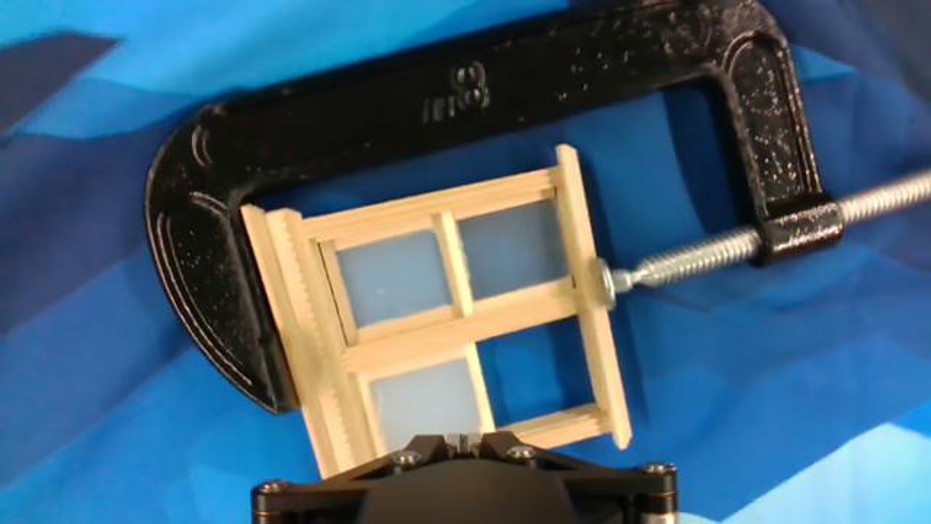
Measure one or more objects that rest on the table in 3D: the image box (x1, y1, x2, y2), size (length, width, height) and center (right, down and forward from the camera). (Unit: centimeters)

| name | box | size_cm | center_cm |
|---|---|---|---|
| wooden window frame | [241, 144, 631, 477] | [15.1, 14.1, 2.5] | [-0.7, 3.1, 30.6] |

